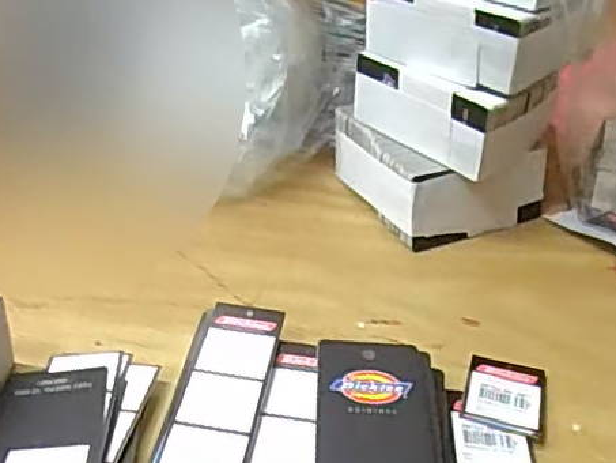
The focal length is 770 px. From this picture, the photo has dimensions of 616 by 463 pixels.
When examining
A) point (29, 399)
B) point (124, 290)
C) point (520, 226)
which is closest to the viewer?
point (29, 399)

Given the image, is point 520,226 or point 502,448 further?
point 520,226

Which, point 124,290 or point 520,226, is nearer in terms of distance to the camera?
point 124,290

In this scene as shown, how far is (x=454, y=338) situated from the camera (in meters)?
0.436

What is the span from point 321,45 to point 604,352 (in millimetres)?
309

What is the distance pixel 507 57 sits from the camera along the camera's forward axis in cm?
45.1

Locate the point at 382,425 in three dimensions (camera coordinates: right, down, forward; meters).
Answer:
(0.033, 0.085, 0.342)

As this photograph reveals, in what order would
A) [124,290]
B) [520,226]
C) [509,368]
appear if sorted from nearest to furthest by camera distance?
[509,368]
[124,290]
[520,226]

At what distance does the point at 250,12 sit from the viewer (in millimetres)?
510

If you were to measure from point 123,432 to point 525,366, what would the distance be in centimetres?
21.2

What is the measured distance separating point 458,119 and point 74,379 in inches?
10.58

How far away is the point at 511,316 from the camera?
455 millimetres

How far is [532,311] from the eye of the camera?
0.459 m

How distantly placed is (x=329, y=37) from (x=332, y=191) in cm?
13.9

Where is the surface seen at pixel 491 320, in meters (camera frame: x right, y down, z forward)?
(0.106, 0.051, 0.451)

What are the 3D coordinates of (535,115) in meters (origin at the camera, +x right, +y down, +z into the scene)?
(0.148, -0.076, 0.512)

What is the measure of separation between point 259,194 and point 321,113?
0.248 feet

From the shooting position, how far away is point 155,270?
47.0cm

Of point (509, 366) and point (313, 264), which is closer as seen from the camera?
point (509, 366)

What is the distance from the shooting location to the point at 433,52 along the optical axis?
1.596 feet

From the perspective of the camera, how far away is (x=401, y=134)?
1.681ft

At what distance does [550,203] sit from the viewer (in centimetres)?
55.1

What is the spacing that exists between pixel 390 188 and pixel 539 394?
0.559ft
